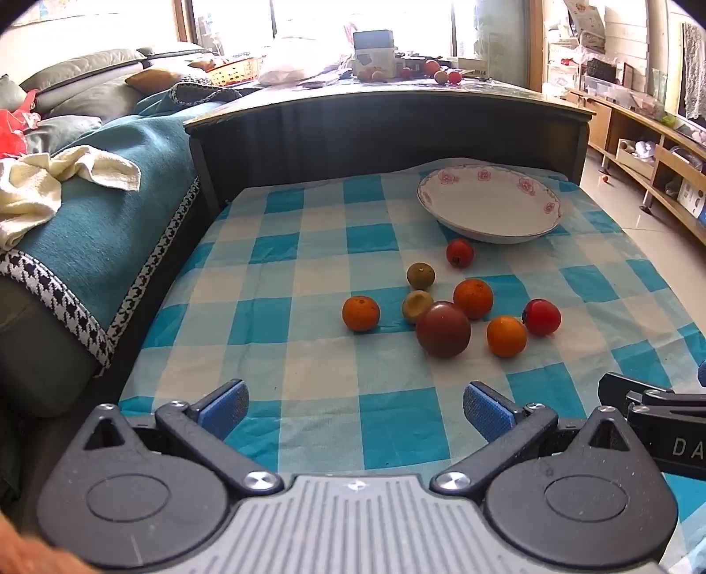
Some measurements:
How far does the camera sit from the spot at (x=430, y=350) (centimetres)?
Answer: Close to 24.2 cm.
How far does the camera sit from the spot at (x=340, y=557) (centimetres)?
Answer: Close to 4.0 cm.
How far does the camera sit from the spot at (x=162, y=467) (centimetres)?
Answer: Close to 5.7 cm.
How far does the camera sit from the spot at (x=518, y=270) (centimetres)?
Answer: Close to 31.2 cm.
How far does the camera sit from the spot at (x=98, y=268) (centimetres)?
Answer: Close to 24.3 cm.
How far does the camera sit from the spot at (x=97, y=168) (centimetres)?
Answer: Close to 26.3 cm.
